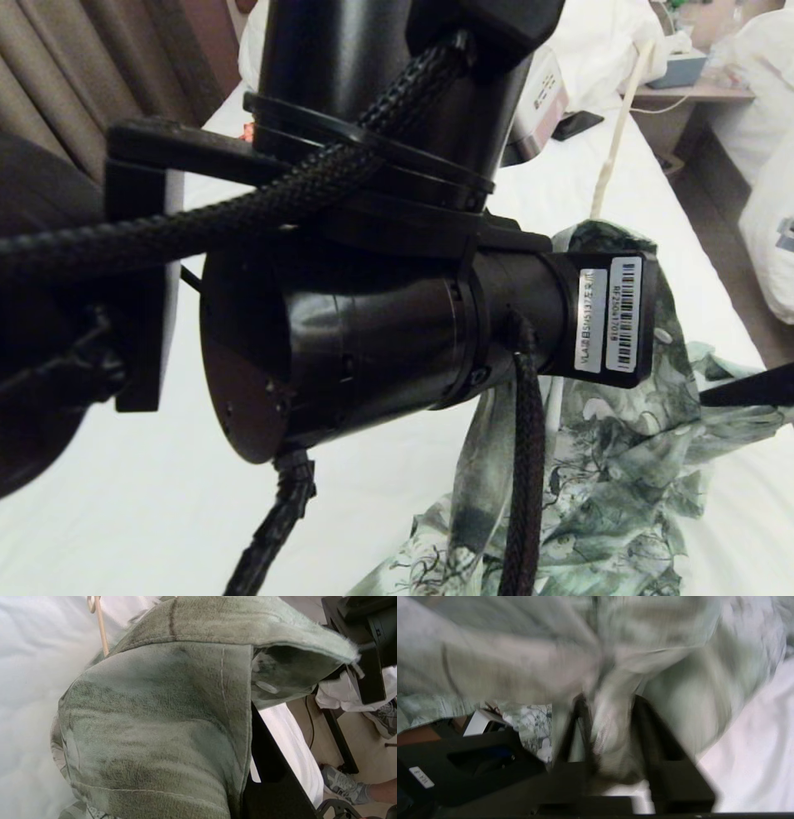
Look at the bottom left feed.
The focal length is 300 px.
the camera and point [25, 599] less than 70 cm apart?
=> Yes
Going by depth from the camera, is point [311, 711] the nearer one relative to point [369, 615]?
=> No
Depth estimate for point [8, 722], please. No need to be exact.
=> Around 35 cm.
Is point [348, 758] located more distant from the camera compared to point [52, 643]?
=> Yes
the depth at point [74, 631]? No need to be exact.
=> It's 41 cm away.
